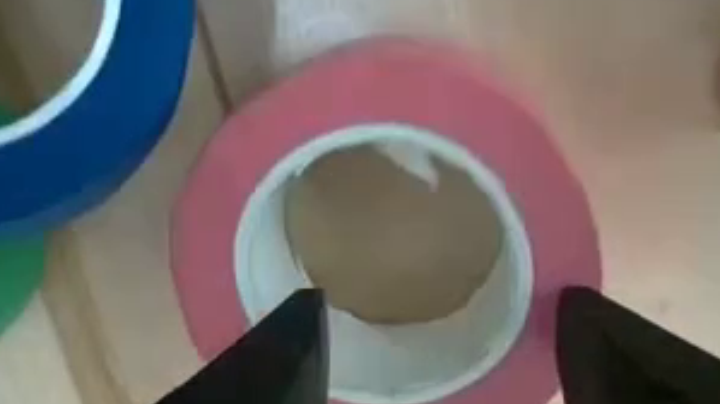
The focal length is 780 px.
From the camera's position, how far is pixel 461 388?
11.8 centimetres

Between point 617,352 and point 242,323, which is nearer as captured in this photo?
point 617,352

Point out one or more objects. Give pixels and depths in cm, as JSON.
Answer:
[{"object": "pink tape roll", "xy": [386, 260], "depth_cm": 13.7}]

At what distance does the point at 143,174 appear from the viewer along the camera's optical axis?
140mm

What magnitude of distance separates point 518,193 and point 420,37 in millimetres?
33

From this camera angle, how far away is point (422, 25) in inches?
5.02

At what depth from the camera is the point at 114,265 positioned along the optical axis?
14.5 centimetres

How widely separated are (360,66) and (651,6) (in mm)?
49

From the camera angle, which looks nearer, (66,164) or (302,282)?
(66,164)

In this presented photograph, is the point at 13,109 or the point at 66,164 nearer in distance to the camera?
the point at 66,164

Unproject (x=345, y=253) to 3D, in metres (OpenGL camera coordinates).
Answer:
(-0.002, -0.009, -0.138)

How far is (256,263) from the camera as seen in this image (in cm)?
12.5

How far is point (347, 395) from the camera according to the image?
4.74 inches

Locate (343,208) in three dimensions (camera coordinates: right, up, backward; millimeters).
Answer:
(-3, -1, -136)

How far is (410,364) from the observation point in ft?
0.418

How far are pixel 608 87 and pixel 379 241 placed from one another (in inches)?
1.83

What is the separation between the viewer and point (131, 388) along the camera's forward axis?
0.152 meters

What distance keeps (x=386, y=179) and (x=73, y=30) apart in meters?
0.059
